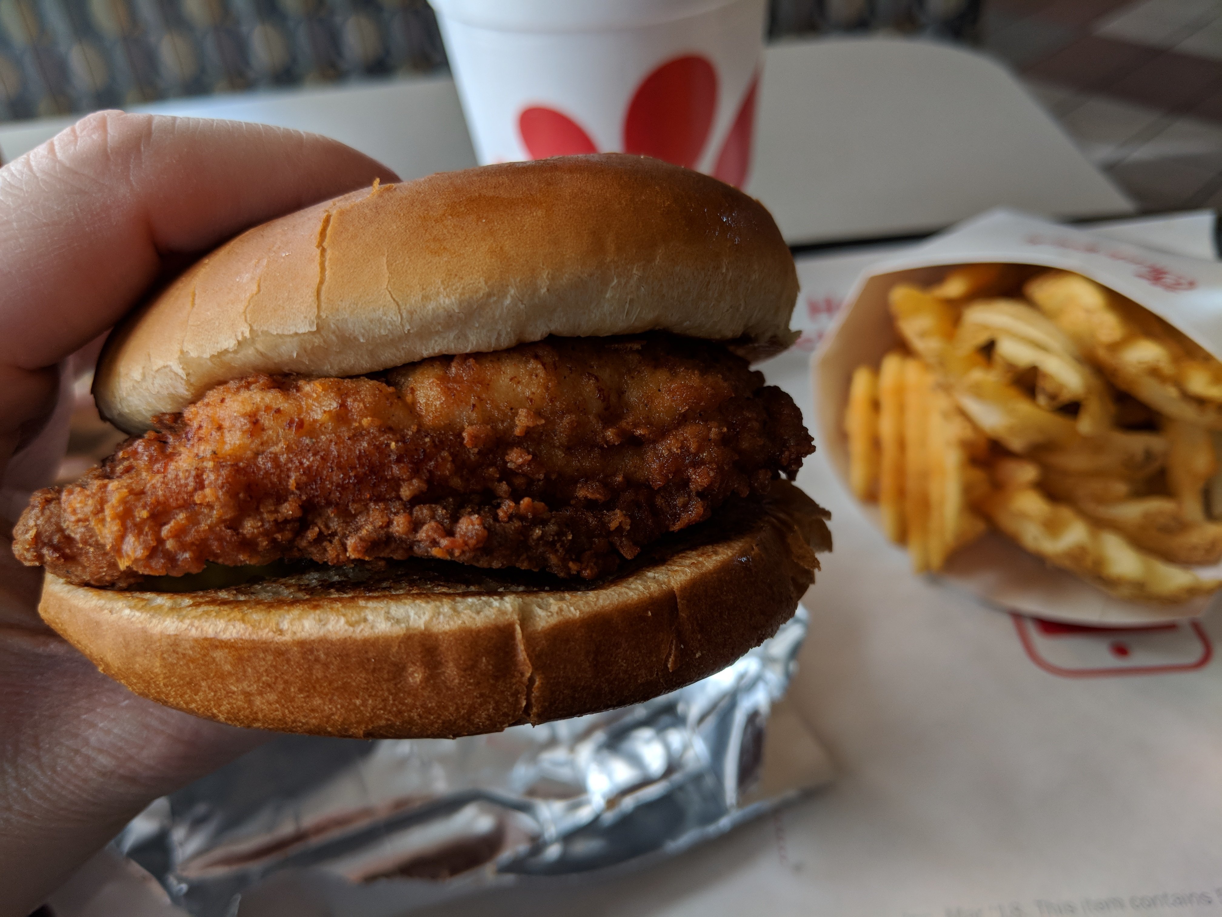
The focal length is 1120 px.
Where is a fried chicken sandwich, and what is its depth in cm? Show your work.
Location: (442, 461)
Endpoints: (21, 559), (791, 339)
Size in the image = √((791 - 21)² + (559 - 339)²) = 801 px
Real size ≈ 11.8 cm
Depth = focal length · real size / size in the image = 1120 · 11.8 / 801 = 16.5 cm
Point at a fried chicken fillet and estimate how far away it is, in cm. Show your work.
Location: (430, 467)
Endpoints: (21, 522), (797, 418)
Size in the image = √((797 - 21)² + (522 - 418)²) = 783 px
Real size ≈ 11.6 cm
Depth = focal length · real size / size in the image = 1120 · 11.6 / 783 = 16.6 cm
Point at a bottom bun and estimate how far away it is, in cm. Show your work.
Location: (455, 635)
Endpoints: (76, 647), (803, 592)
Size in the image = √((803 - 76)² + (647 - 592)²) = 729 px
Real size ≈ 10.4 cm
Depth = focal length · real size / size in the image = 1120 · 10.4 / 729 = 16.0 cm
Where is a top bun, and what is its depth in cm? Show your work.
Location: (461, 280)
Endpoints: (114, 334), (779, 231)
Size in the image = √((779 - 114)² + (334 - 231)²) = 673 px
Real size ≈ 9.6 cm
Depth = focal length · real size / size in the image = 1120 · 9.6 / 673 = 16.0 cm
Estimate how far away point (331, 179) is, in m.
0.223
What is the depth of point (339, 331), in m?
0.158
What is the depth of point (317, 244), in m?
0.160
